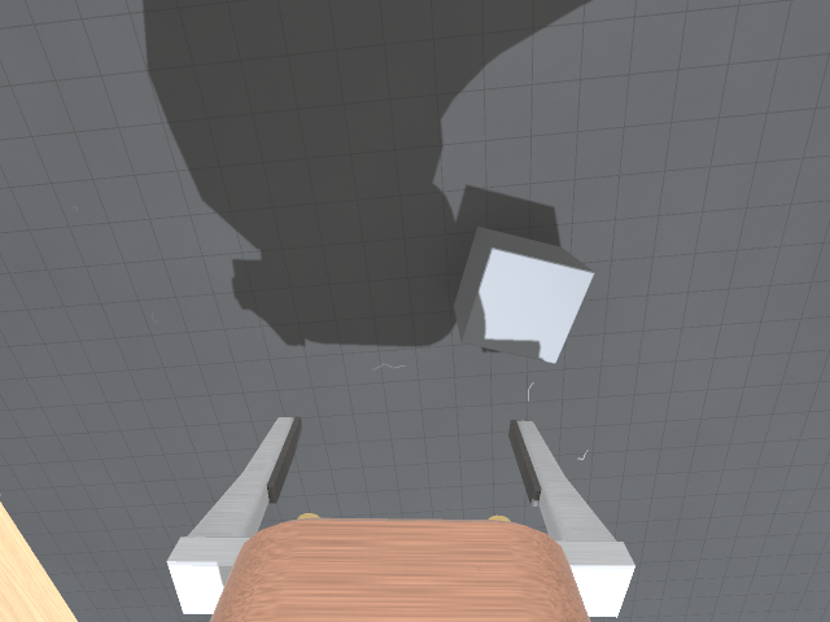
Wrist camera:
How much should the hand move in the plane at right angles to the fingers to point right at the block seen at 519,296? right: 0.031m and up: 0.042m
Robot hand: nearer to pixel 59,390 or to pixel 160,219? pixel 160,219
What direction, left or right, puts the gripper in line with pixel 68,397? left
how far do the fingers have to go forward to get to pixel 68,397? 0.033m
